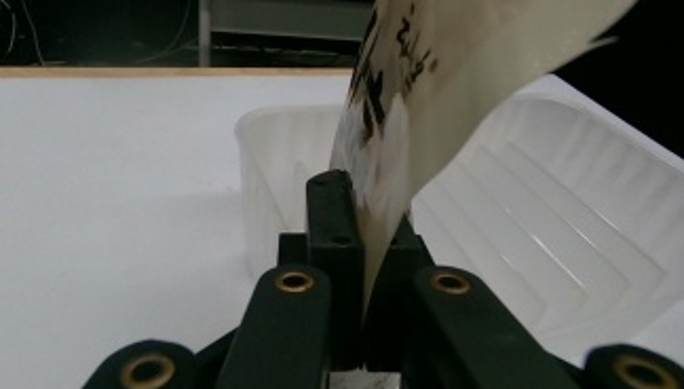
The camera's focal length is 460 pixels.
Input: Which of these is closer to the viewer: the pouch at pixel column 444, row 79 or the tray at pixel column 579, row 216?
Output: pouch
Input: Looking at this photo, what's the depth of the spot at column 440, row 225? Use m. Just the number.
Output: 0.330
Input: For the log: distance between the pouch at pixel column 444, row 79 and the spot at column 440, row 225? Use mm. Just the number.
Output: 272
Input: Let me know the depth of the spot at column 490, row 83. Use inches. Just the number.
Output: 2.4
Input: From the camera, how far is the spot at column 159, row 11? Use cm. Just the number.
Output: 158.9
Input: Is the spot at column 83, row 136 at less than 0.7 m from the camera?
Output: Yes.
